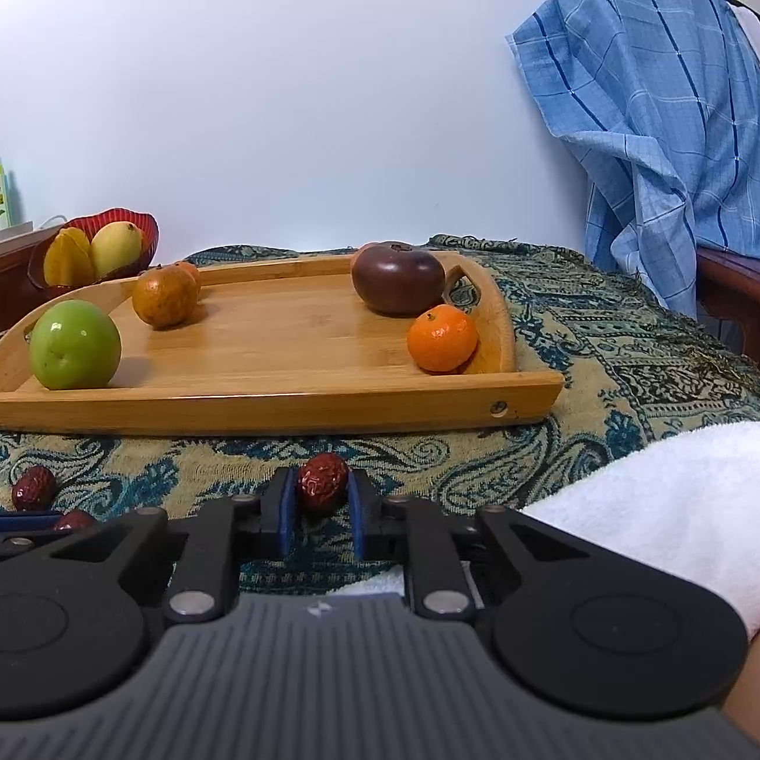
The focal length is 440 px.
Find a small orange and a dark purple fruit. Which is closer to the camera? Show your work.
Small orange: at (441, 336), depth: about 21.1 cm
Dark purple fruit: at (35, 489), depth: about 17.0 cm
Comparison: 17.0 < 21.1
Closer to the camera: dark purple fruit
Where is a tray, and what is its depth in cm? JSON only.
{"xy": [279, 349], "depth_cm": 26.9}
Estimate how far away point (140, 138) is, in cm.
68.9
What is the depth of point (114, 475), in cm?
19.1
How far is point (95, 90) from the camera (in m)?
0.643
